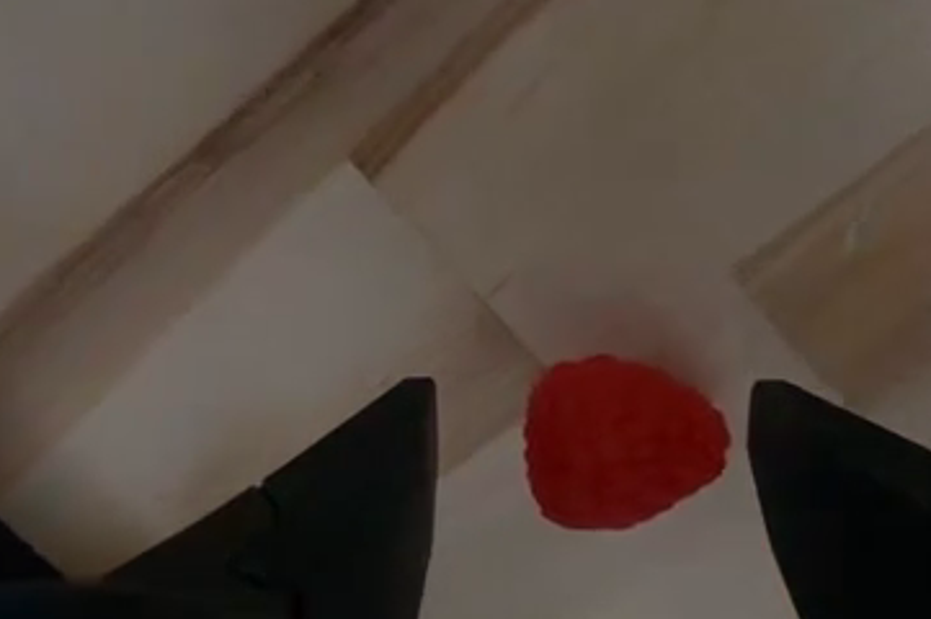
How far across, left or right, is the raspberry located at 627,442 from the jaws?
right: 0.4 cm
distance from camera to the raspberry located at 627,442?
around 10.5 cm
